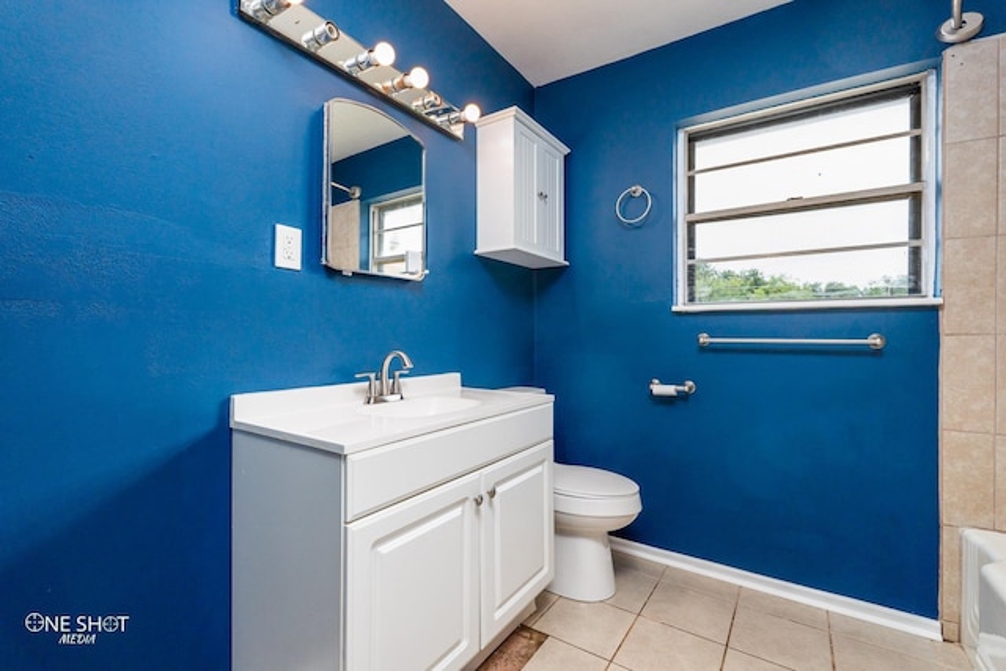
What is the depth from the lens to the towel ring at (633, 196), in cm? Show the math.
Opposite edges: (634, 184), (634, 226)
Physical span parallel to the image plane ≈ 21.0 cm
Apparent span = 226 - 184 = 42 px
Focal length ≈ 430 px
Depth = focal length × physical span / apparent span = 430 × 21.0 / 42 = 215.0 cm
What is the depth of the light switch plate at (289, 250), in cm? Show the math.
Opposite edges: (287, 225), (287, 269)
Physical span parallel to the image plane ≈ 12.9 cm
Apparent span = 269 - 225 = 44 px
Depth = focal length × physical span / apparent span = 430 × 12.9 / 44 = 126.1 cm
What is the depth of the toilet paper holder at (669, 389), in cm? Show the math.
Opposite edges: (648, 386), (696, 389)
Physical span parallel to the image plane ≈ 22.2 cm
Apparent span = √((696 - 648)² + (389 - 386)²) = 48 px
Depth = focal length × physical span / apparent span = 430 × 22.2 / 48 = 198.9 cm
